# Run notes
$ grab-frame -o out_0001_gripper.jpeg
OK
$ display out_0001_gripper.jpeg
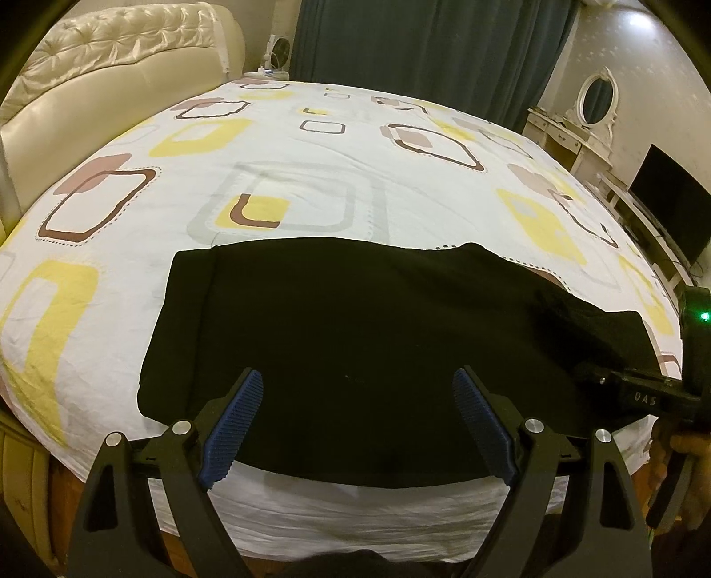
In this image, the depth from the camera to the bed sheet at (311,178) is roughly 371mm.
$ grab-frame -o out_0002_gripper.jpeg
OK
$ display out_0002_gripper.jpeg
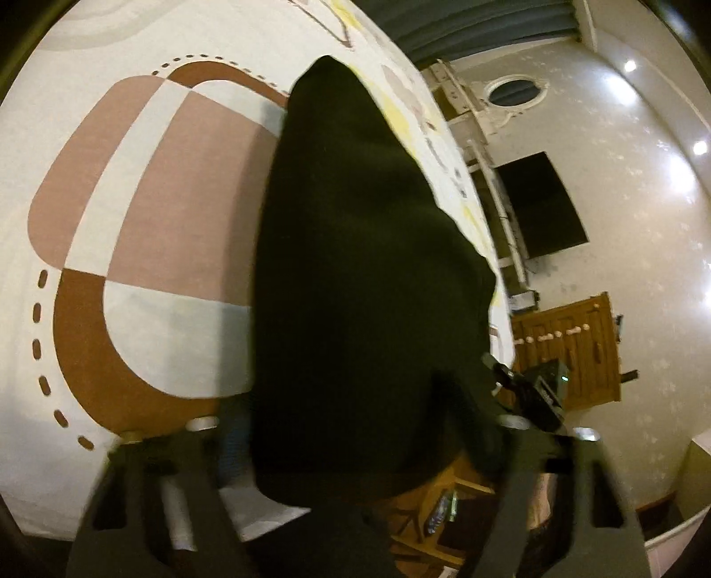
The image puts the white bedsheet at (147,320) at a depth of 75mm.
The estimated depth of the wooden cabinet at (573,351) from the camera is 1148mm.
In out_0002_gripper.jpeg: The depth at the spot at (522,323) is 1390mm.
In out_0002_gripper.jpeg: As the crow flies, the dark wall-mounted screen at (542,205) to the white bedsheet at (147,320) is 2102mm.
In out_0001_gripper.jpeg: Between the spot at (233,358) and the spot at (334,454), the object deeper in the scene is the spot at (233,358).
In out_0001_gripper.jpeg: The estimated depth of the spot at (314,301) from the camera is 195mm.
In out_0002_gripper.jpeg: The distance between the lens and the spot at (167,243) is 87mm.
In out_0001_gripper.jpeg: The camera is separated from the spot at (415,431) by 148mm.
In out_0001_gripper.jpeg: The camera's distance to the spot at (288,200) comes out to 326mm.
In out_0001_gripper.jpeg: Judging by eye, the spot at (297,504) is 132mm from the camera.
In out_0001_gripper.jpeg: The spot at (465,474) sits 135mm from the camera.
